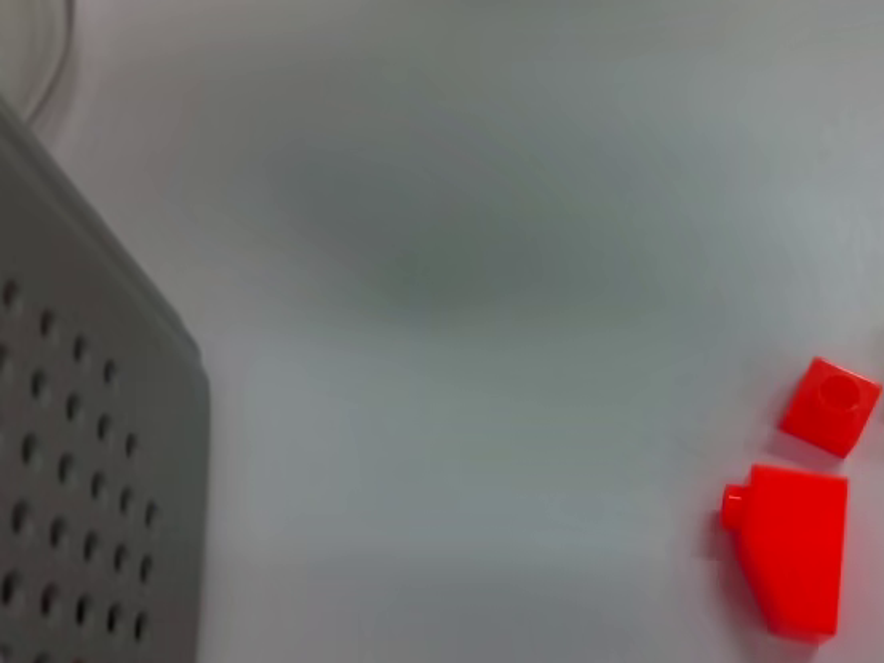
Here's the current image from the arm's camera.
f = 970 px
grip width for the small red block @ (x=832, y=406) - 1.6 cm
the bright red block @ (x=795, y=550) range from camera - 19.3 cm
